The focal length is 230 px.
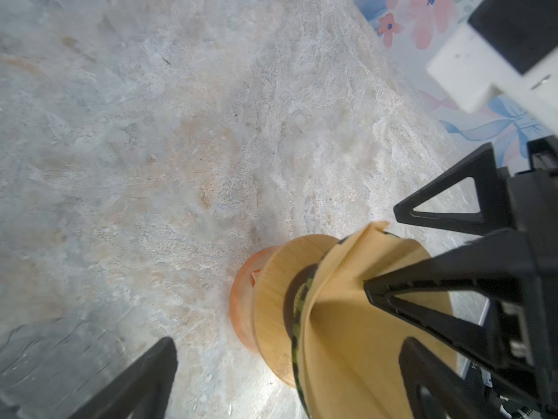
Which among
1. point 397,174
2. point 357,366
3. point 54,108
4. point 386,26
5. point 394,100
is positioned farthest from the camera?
point 386,26

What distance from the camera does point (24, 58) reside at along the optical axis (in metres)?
0.223

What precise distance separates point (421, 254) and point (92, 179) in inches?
10.63

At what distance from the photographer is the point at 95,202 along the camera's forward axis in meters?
0.221

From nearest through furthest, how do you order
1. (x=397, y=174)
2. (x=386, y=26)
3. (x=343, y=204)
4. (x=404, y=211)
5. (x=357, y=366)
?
(x=357, y=366), (x=404, y=211), (x=343, y=204), (x=397, y=174), (x=386, y=26)

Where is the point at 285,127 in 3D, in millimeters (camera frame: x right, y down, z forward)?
(9, -97, 299)

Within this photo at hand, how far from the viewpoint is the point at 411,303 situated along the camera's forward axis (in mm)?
127

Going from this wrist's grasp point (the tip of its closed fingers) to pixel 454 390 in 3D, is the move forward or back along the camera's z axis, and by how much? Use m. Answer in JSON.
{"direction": "back", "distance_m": 0.031}

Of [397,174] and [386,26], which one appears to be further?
[386,26]

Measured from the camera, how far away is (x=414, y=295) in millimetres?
127

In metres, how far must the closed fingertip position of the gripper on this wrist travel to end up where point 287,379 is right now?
0.075

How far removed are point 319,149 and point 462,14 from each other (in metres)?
0.304

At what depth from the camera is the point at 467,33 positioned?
3.57 inches

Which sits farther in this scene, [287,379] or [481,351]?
[287,379]

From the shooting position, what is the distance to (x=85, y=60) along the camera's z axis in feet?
0.782

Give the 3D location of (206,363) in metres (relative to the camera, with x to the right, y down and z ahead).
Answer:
(-0.069, 0.139, 0.227)

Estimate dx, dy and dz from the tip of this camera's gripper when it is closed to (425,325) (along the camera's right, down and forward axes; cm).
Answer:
(7.5, 0.6, 2.8)

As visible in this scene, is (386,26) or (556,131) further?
(386,26)

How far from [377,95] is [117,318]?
0.421 meters

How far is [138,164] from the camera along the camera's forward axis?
0.238 meters

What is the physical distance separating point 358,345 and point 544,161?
5.95 inches

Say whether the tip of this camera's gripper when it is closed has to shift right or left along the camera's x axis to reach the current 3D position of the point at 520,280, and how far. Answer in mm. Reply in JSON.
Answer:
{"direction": "right", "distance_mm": 83}

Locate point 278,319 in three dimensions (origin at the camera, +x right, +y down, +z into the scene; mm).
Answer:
(0, 69, 155)

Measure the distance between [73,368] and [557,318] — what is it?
25.3cm

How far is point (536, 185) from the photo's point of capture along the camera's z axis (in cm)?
10.7

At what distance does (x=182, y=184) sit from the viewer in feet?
0.813
